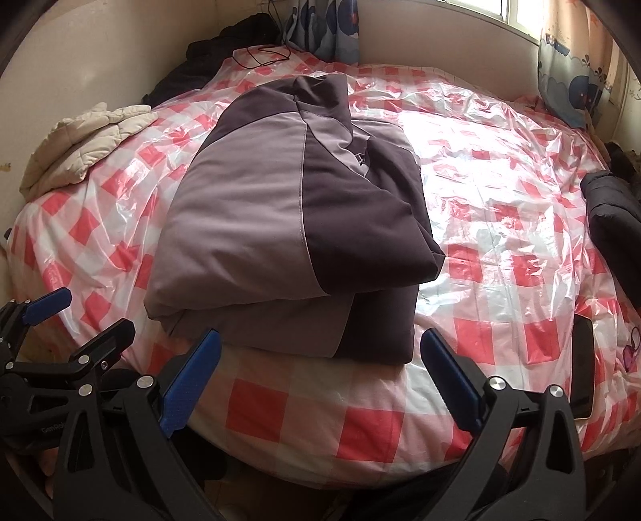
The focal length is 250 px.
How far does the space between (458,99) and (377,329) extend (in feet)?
2.705

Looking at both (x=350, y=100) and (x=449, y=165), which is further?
(x=350, y=100)

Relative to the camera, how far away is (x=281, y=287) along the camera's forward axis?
164mm

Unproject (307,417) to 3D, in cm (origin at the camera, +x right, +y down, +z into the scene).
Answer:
(-1.1, 14.2, 19.6)

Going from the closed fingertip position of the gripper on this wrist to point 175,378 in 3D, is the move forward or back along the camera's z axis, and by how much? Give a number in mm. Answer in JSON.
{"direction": "back", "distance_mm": 58}

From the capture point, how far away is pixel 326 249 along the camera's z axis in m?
0.154

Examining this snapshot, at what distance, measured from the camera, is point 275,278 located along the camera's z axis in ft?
0.528

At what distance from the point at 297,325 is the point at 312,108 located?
0.231 m

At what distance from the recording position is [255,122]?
0.775 ft

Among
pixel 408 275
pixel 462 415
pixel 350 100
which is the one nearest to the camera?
pixel 462 415

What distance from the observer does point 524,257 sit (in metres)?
0.284

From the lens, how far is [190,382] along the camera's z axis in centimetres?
7.8

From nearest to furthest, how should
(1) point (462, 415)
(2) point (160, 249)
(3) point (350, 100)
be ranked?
(1) point (462, 415) → (2) point (160, 249) → (3) point (350, 100)

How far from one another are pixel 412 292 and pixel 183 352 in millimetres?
243

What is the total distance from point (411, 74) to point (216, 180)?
0.935 m

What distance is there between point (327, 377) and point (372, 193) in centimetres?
16.7

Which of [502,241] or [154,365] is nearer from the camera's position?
[154,365]

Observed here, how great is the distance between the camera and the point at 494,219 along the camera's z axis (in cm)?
33.6

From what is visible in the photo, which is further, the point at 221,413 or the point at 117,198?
the point at 117,198

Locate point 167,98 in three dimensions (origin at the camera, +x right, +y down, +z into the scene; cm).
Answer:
(-48.3, -52.1, 54.7)

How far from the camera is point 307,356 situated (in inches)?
8.91

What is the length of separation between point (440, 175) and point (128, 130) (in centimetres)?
65.9

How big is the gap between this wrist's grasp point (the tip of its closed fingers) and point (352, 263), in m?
0.047

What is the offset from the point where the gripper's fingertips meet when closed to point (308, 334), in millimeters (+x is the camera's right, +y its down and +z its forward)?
(-11, 26, 79)

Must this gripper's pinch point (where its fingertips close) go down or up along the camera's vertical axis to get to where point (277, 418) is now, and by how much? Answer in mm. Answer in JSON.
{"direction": "down", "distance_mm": 109}

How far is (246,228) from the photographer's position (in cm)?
17.2

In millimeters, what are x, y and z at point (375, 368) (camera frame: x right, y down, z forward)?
(54, 102, 219)
